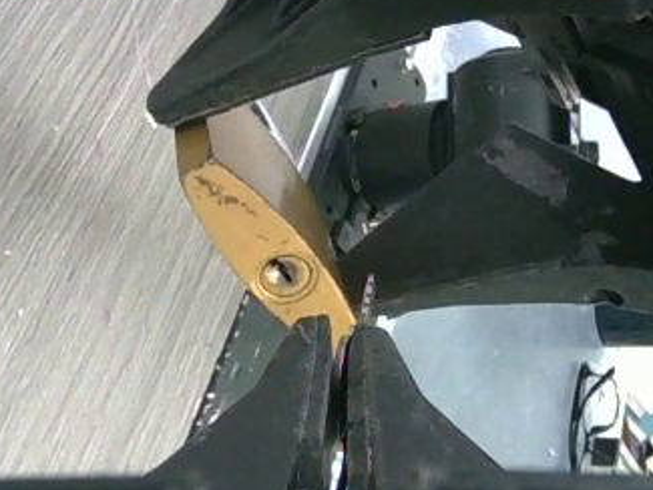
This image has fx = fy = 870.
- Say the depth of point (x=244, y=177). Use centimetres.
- ~18.7 cm
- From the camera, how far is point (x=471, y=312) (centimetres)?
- ~65.2 cm
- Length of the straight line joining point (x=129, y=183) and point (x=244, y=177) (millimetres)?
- ~215 mm
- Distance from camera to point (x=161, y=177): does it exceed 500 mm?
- No
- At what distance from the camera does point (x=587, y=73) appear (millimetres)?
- ~202 mm
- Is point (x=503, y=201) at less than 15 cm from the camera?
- No
